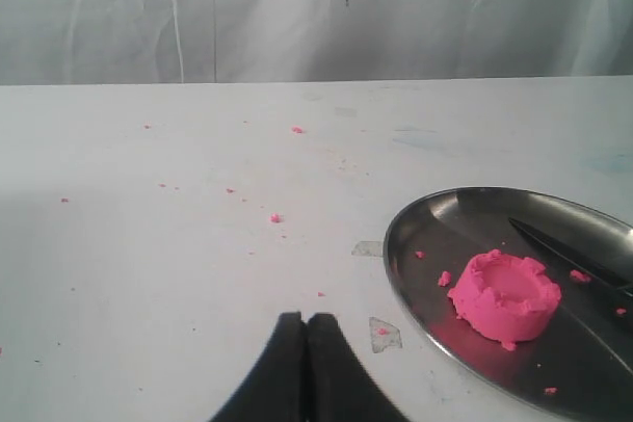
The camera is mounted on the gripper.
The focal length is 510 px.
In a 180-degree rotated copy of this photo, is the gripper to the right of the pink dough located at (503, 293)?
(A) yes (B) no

A

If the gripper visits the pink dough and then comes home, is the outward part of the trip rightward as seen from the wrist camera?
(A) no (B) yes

B

